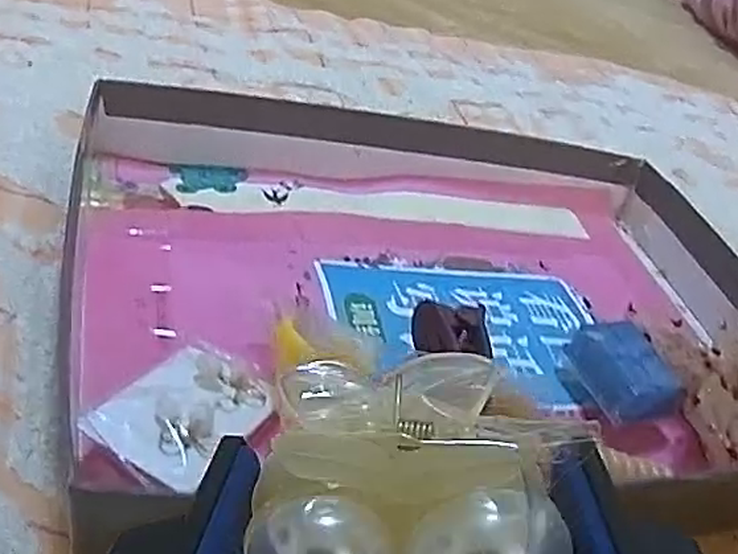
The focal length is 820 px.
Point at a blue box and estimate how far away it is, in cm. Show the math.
Pixel: (622, 376)
Edges: (582, 326), (651, 420)
Span in pixels = sqrt((651 - 582)^2 + (420 - 326)^2) = 117 px
True span: about 4.5 cm
Distance = focal length * true span / span in pixels = 820 * 4.5 / 117 = 31.5 cm
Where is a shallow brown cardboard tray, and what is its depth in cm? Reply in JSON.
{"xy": [126, 164], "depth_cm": 35.6}
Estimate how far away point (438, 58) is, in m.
0.580
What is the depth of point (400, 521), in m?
0.099
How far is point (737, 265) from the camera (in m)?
0.383
